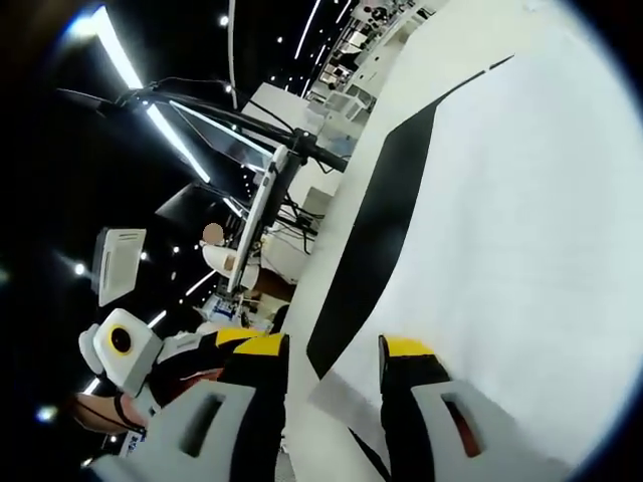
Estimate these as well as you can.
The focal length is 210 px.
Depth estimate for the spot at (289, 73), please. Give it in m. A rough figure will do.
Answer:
approx. 3.87 m
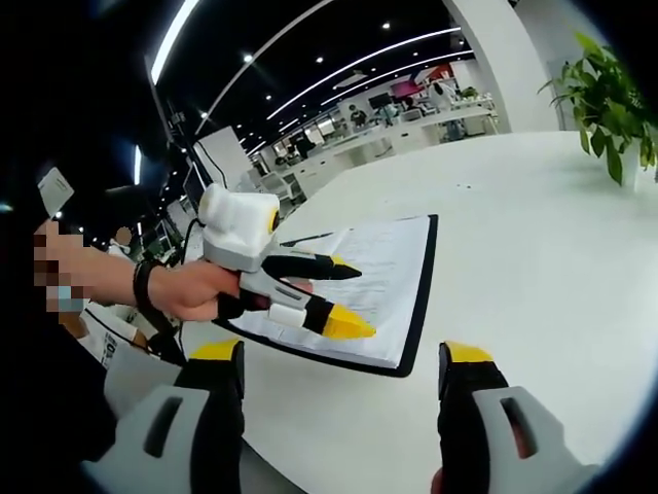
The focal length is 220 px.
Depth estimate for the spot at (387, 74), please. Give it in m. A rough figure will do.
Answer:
approx. 4.52 m
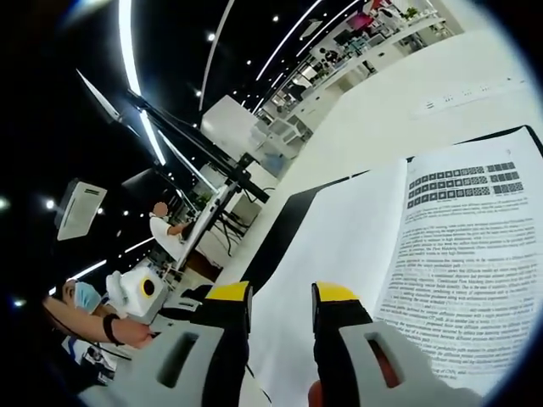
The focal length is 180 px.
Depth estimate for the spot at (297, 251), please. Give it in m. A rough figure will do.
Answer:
approx. 0.26 m
